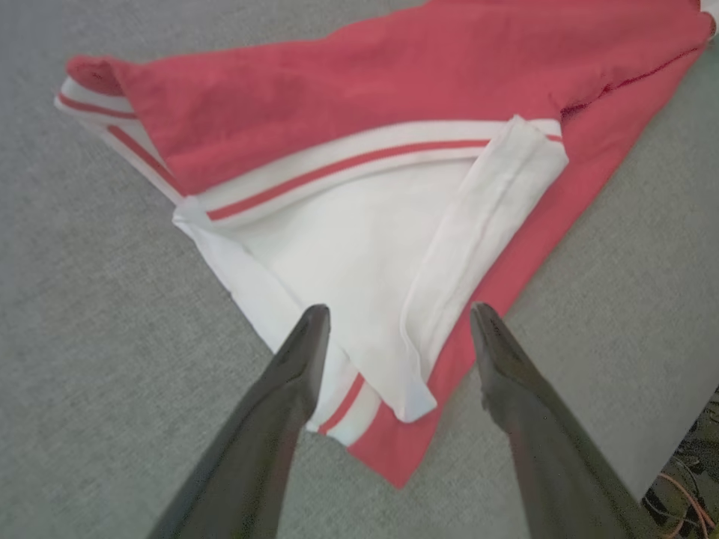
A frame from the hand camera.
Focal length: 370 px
[request] Please tell me the depth of the point at x=708, y=194 as seen from the camera. I need it in cm. No need to be exact. Tell me briefly.
[reply] Maybe 24 centimeters.
[request] Estimate the camera's range to the point at x=1, y=176. I need it in cm. No need to be exact. Tell me briefly.
[reply] Approximately 16 centimeters.
[request] What is the range offset of the point at x=264, y=343 behind the point at x=520, y=375, in cm? No need to be exact. Tell me briefly.
[reply] Estimated 8 centimeters.
[request] Roughly how much farther back than the point at x=344, y=417 is the point at x=536, y=278, in cm? No need to be exact. Tell me briefly.
[reply] About 4 centimeters.
[request] Now find how far the point at x=520, y=375 is from the point at x=708, y=194. I need it in cm. No need to be exact. Tell me briefly.
[reply] Approximately 29 centimeters.
[request] Is it more than 20 centimeters from the camera to the point at x=134, y=454? Write 1 for yes and 0 for no.
[reply] 0
